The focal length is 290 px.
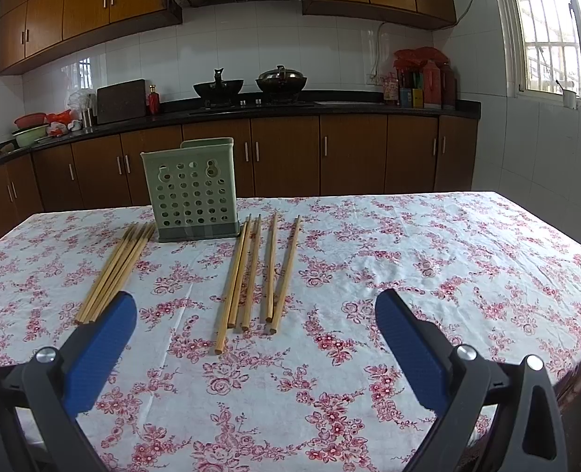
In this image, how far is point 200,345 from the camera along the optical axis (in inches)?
9.59

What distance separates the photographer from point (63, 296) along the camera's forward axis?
0.911ft

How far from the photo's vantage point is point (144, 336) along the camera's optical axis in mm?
244

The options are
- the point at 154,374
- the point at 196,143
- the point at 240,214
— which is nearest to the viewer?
the point at 154,374

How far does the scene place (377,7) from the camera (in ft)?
4.552

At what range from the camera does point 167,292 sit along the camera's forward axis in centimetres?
31.0

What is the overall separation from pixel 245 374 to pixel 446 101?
2171mm

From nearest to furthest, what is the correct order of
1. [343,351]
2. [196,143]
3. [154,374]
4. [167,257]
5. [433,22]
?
[154,374] < [343,351] < [167,257] < [196,143] < [433,22]

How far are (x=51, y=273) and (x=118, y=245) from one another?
124mm

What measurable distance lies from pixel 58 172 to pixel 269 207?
5.597 ft

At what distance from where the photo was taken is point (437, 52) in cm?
167.6

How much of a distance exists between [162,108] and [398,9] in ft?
6.034

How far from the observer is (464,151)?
1.659 meters

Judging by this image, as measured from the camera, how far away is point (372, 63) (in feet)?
6.113

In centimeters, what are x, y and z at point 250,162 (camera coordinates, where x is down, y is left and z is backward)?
(-40.4, 21.9, -154.5)

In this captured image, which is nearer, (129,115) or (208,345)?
(208,345)

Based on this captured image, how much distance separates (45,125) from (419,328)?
8.434ft

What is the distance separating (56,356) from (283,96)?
71.02 inches

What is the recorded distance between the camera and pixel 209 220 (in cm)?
41.9

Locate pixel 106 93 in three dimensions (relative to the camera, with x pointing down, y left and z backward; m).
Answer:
(-1.060, 1.358, -1.635)

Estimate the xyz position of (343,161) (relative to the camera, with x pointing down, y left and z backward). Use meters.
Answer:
(-0.425, -0.311, -1.607)

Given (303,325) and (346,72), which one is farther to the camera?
(346,72)

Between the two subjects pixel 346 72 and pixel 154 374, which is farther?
pixel 346 72
